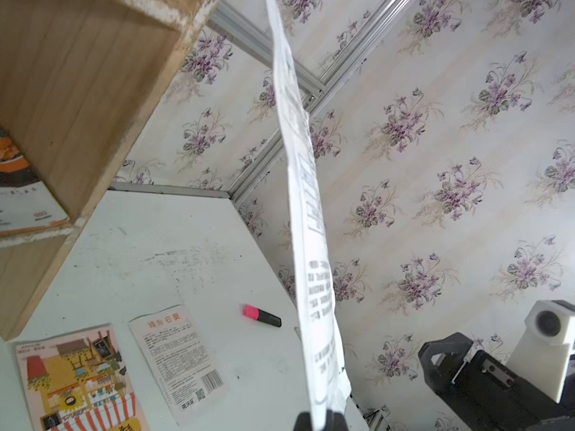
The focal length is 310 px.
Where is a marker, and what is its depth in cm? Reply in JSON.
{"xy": [252, 312], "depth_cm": 70.4}
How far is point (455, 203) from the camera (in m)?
0.768
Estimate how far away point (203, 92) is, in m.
0.655
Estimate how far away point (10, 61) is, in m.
0.272
